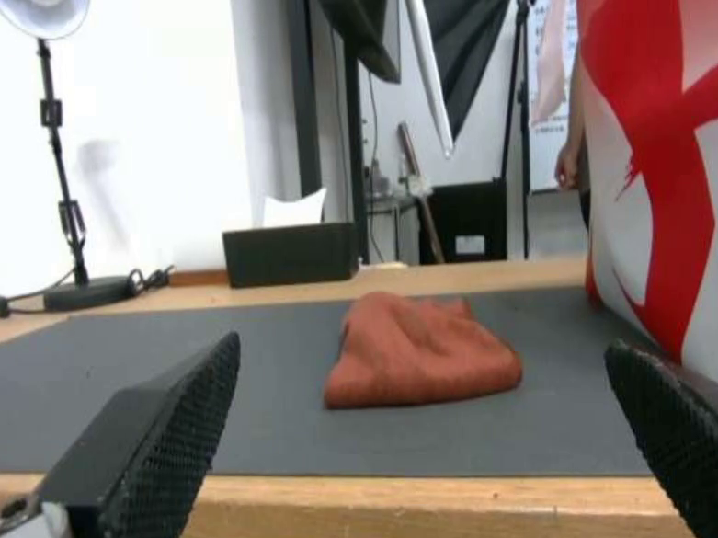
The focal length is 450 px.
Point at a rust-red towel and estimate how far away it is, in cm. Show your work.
Location: (411, 350)
Edge pixels: (341, 351), (502, 342)
Apparent size = √((502 − 341)² + (351 − 342)²) = 161 px
Real size ≈ 12.3 cm
Distance from the camera = focal length × real size ÷ apparent size = 450 × 12.3 ÷ 161 = 34.4 cm
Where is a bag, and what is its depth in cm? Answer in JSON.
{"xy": [702, 88], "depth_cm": 28.9}
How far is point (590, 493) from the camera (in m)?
0.219
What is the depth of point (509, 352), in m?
0.331
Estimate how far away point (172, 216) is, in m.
0.942
